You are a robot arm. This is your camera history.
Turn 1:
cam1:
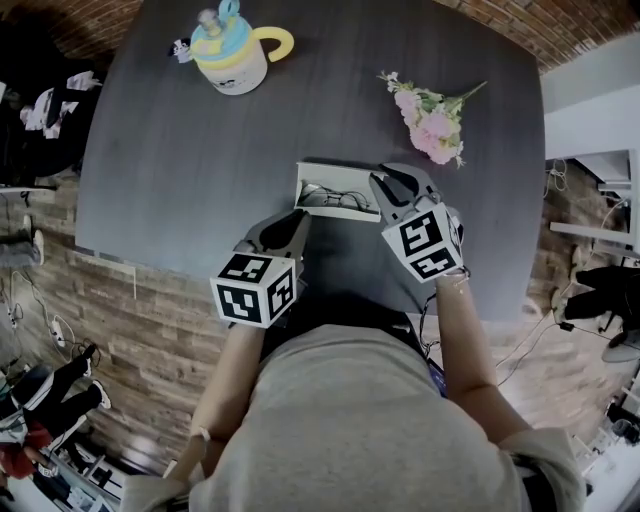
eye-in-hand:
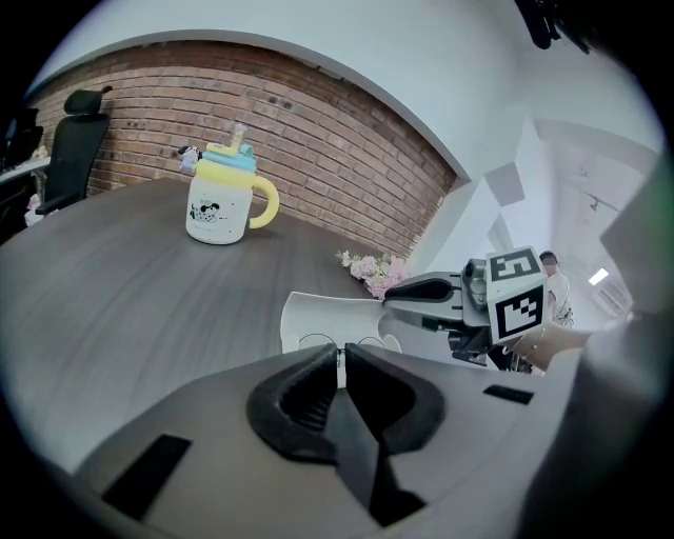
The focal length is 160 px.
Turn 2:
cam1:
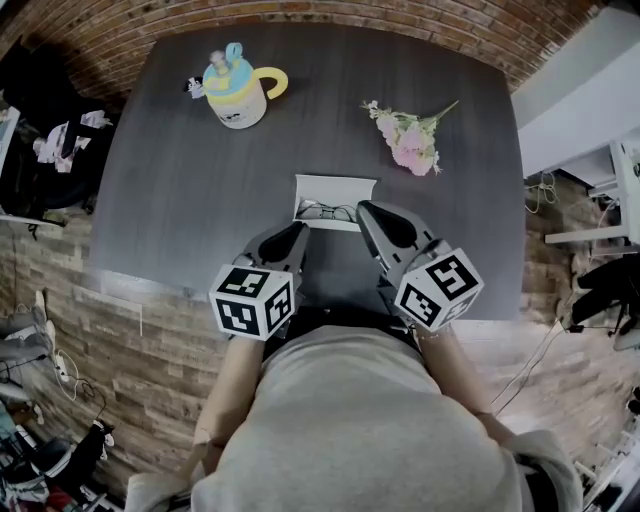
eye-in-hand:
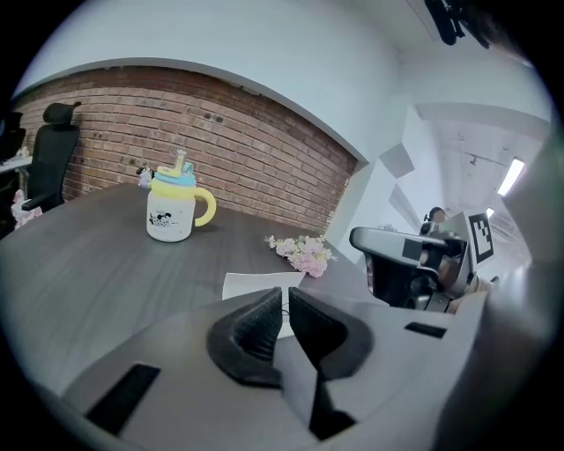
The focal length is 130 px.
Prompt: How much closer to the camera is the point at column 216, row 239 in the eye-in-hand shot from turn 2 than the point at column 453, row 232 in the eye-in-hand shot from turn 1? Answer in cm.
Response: 45.3

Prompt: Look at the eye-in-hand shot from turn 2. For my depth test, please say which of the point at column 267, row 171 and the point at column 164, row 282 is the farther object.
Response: point at column 267, row 171

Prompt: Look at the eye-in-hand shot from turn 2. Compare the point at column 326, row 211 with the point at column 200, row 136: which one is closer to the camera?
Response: point at column 200, row 136

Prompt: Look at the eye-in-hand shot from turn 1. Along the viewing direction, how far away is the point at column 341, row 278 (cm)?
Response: 36.4

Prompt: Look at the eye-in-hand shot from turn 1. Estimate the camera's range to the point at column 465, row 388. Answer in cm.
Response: 4.3

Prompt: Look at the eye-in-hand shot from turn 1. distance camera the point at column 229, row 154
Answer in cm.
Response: 19.1

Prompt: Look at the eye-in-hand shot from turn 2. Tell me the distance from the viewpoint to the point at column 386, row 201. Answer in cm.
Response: 103.3

